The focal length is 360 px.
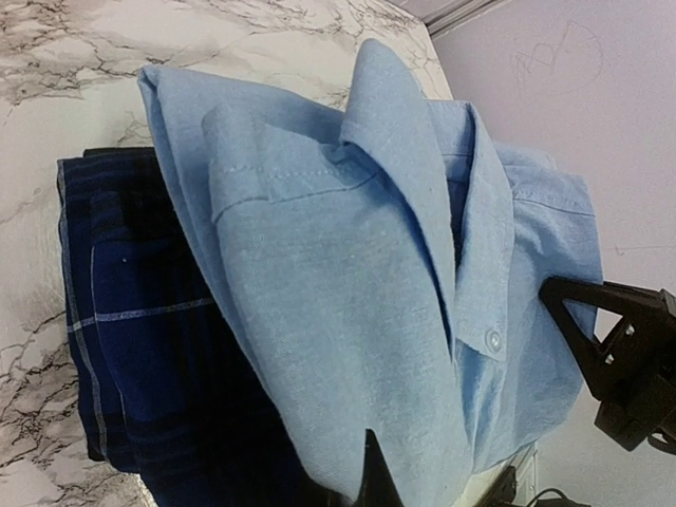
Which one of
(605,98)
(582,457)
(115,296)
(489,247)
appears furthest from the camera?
(582,457)

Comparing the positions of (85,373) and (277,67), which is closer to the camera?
(85,373)

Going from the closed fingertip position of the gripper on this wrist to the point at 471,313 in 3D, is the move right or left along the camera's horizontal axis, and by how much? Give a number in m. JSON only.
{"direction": "right", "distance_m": 0.057}

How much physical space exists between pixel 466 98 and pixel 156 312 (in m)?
0.57

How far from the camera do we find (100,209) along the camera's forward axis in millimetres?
120

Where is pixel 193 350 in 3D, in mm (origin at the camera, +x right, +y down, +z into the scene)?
(-66, 39, 143)

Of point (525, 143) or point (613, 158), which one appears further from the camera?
point (525, 143)

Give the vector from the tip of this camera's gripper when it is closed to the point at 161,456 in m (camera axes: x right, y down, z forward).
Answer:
(-0.079, 0.030, 0.029)

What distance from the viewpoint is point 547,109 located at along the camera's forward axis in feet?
1.45

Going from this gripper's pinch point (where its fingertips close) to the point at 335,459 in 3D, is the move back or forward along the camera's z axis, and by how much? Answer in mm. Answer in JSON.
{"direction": "back", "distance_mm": 19}

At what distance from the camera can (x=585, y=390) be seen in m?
0.45

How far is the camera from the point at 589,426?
448 millimetres

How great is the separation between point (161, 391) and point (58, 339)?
7.7cm

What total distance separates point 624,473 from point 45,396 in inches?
29.00

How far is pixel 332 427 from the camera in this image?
7.8 centimetres

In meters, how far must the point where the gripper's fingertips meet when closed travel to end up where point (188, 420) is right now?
0.08

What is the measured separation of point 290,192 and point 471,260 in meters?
0.10

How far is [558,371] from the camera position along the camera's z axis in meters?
0.20

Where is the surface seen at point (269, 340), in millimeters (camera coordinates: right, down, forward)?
(-17, 19, 80)

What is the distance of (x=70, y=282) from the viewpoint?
0.382 ft

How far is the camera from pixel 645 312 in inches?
5.64

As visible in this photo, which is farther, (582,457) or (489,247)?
(582,457)

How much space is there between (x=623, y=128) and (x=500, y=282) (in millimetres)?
410

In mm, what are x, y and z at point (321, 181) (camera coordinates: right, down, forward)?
(-7, -24, 105)

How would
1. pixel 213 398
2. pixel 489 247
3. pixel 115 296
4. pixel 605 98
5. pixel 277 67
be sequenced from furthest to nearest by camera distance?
pixel 605 98 > pixel 277 67 > pixel 489 247 > pixel 213 398 > pixel 115 296

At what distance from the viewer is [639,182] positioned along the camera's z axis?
362mm

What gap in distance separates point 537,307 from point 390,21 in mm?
428
